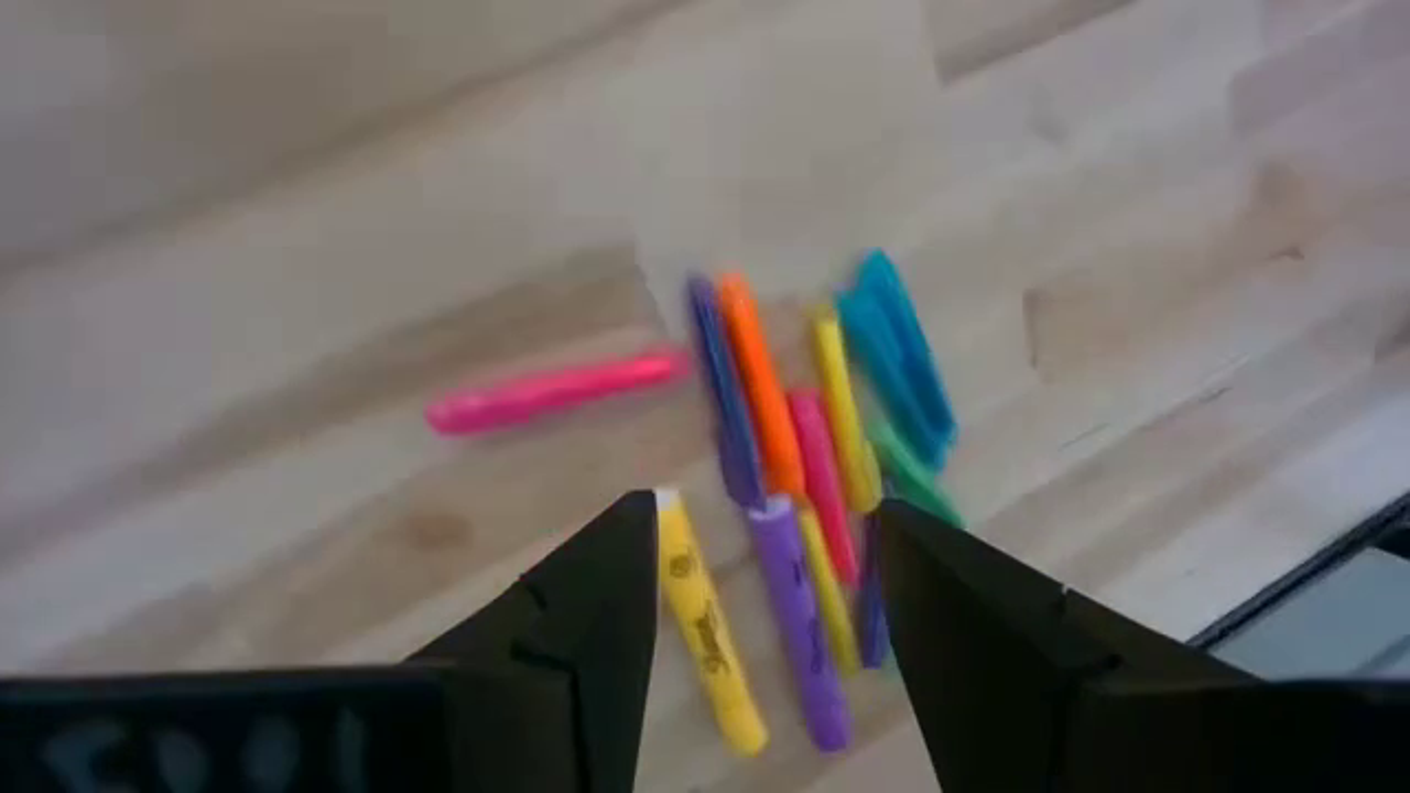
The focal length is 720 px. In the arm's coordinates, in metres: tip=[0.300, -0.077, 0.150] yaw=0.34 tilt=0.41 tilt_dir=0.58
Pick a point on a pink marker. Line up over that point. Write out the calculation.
Pink marker: pixel (481, 408)
Going straight down, the gripper lands at: (576, 359)
Error right in the image ~ -0.031 m
Error up in the image ~ -0.012 m
Image right, in the arm's axes = (cos(yaw), sin(yaw)) = (cos(0.34), sin(0.34)) = (0.943, 0.333)
Image up, in the arm's axes = (-sin(yaw), cos(yaw)) = (-0.333, 0.943)
Move = error right * image right + error up * image up = -0.031 * (0.943, 0.333) + (-0.012) * (-0.333, 0.943) = (-0.025, -0.022) m
Target = tip + move = (0.300, -0.077) + (-0.025, -0.022) = (0.275, -0.099) m
Length of the move = sqrt((-0.025)**2 + (-0.022)**2) = 0.033 m
Lined up already (within 0.02 m)? 0.033 >= 0.02, so no
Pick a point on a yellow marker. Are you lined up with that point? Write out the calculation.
Yellow marker: pixel (853, 450)
Going straight down, the gripper lands at: (576, 359)
Error right in the image ~ 0.101 m
Error up in the image ~ -0.040 m
Image right, in the arm's axes = (cos(yaw), sin(yaw)) = (cos(0.34), sin(0.34)) = (0.943, 0.333)
Image up, in the arm's axes = (-sin(yaw), cos(yaw)) = (-0.333, 0.943)
Move = error right * image right + error up * image up = 0.101 * (0.943, 0.333) + (-0.040) * (-0.333, 0.943) = (0.109, -0.004) m
Target = tip + move = (0.300, -0.077) + (0.109, -0.004) = (0.409, -0.081) m
Length of the move = sqrt(0.109**2 + (-0.004)**2) = 0.109 m
Lined up (within 0.02 m)? 0.109 >= 0.02, so no
